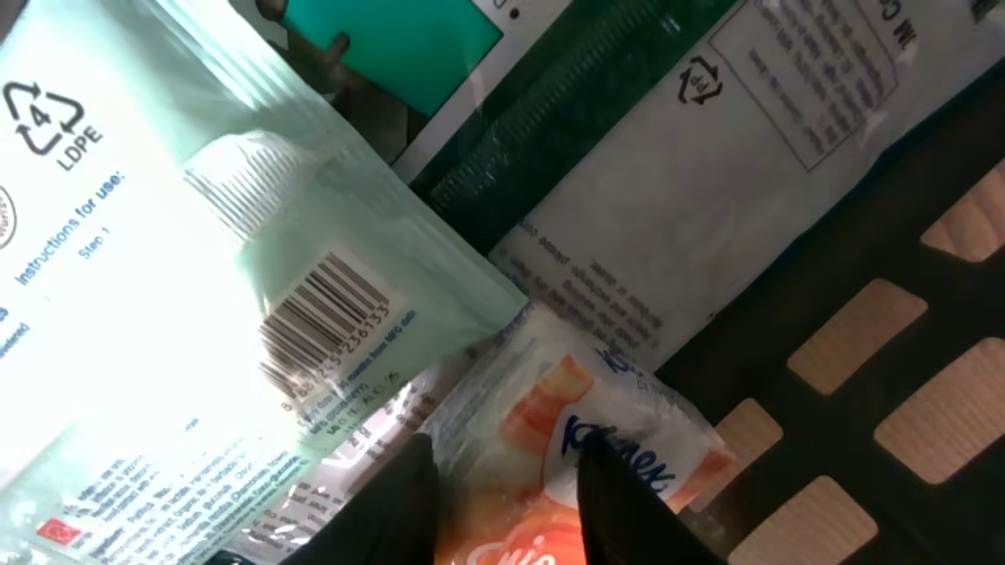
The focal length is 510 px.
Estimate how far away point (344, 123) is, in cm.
8.2
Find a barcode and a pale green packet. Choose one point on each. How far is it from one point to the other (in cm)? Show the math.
Barcode: at (322, 322), depth ≈ 8.3 cm
Pale green packet: at (176, 308), depth ≈ 8.0 cm
Offset across the image ≈ 2.2 cm
Depth offset = 8.3 - 8.0 = 0.3 cm
Total distance = √(offset across the image² + depth offset²) = √(2.2² + 0.3²) = 2.2 cm
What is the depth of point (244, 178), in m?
0.078
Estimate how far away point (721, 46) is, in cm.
9.0
